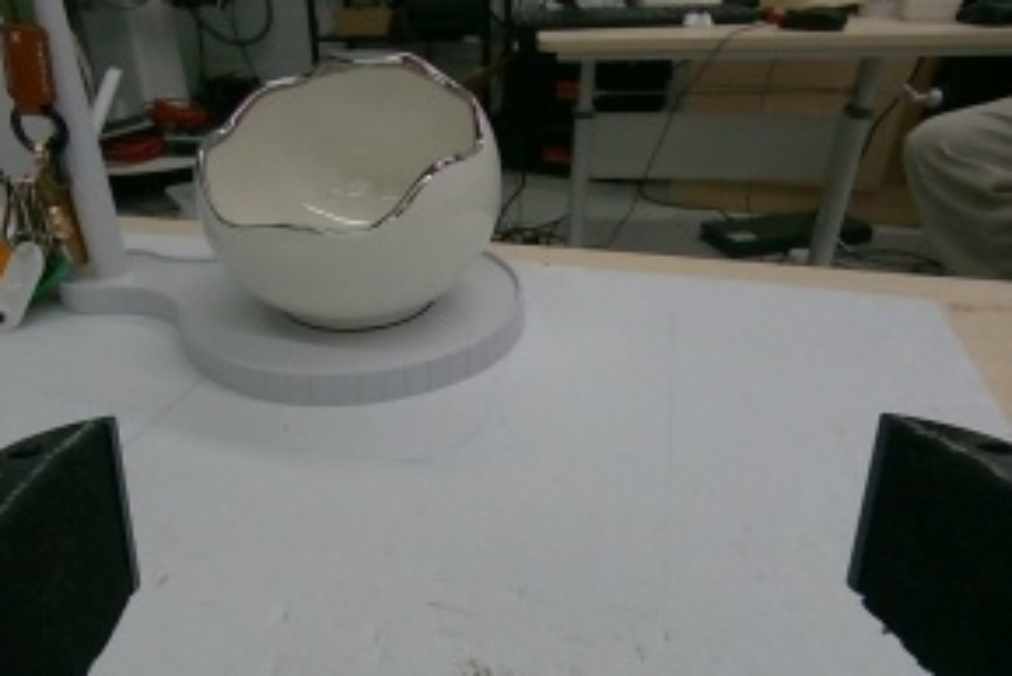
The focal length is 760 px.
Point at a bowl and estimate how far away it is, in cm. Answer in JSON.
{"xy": [351, 166], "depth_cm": 38.3}
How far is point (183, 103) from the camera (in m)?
2.825
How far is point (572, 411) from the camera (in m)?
0.309
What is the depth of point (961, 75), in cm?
172.0
